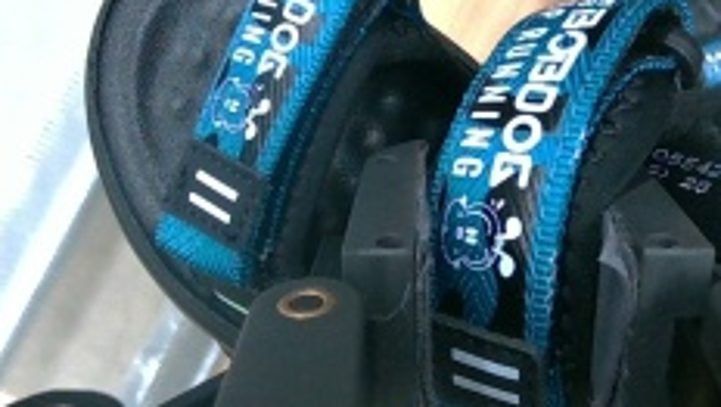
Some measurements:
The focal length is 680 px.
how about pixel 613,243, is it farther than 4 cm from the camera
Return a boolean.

True

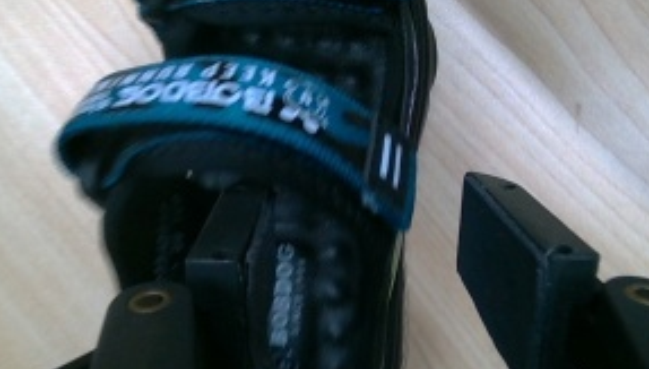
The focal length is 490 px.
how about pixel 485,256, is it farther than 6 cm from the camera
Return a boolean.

True

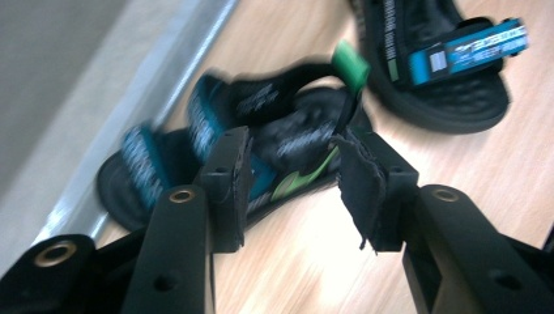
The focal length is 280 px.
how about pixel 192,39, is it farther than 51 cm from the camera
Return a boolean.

False

